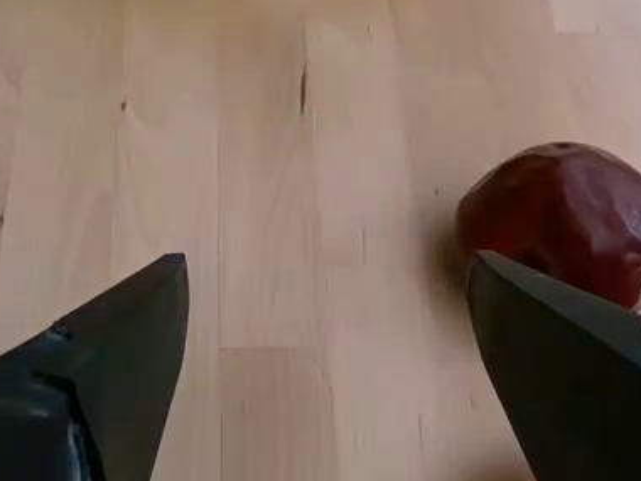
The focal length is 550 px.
Please tell me the depth of the dark red apple at column 570, row 220 as seen from the camera. Answer: It's roughly 188 millimeters from the lens.
From the wrist camera, does the dark red apple at column 570, row 220 show up left or right of the gripper? Answer: Right, I think.
